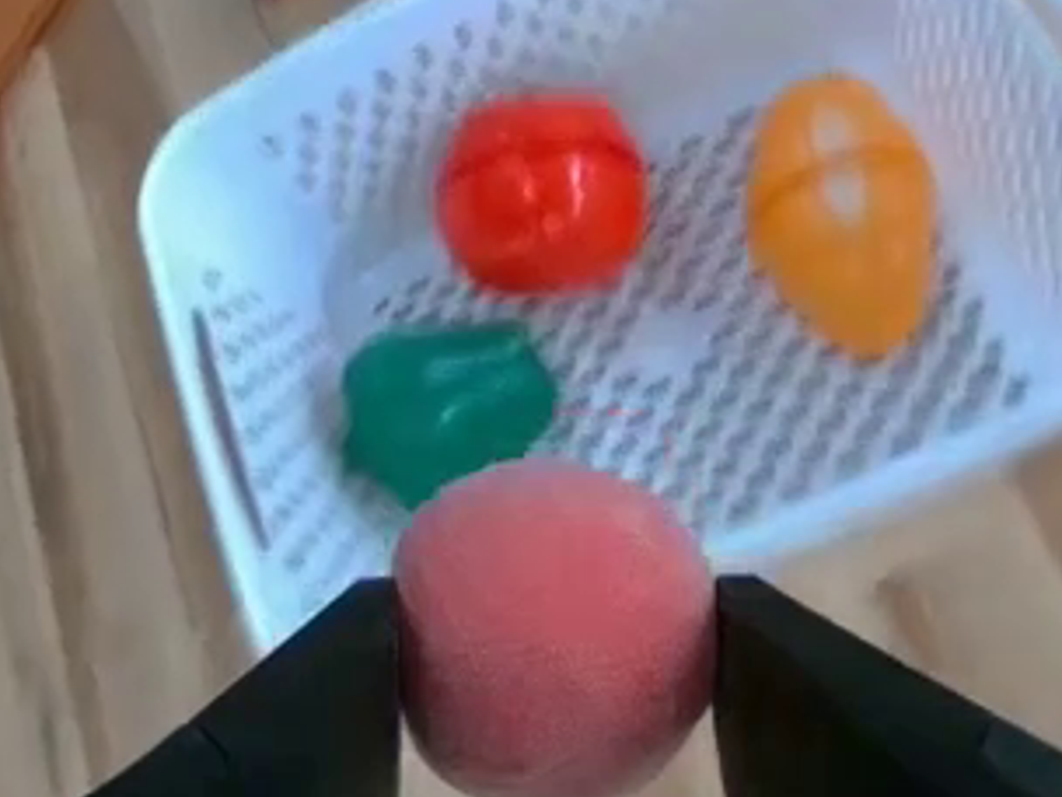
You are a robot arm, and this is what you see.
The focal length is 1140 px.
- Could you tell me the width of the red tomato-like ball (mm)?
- Best guess: 52mm.
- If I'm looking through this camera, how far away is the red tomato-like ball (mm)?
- The camera is 276mm from the red tomato-like ball.
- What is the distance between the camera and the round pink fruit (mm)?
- It's 96mm away.
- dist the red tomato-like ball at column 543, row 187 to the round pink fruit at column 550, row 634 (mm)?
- approx 196mm
